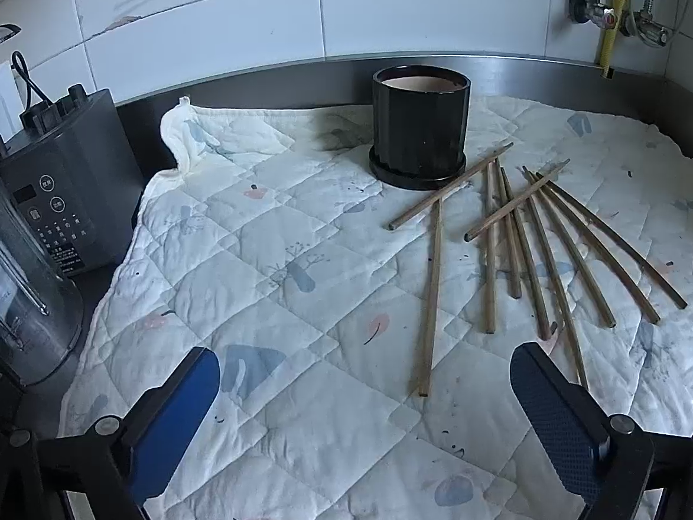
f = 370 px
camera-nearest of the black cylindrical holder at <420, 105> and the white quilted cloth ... the white quilted cloth
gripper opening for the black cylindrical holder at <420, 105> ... 3.8 inches
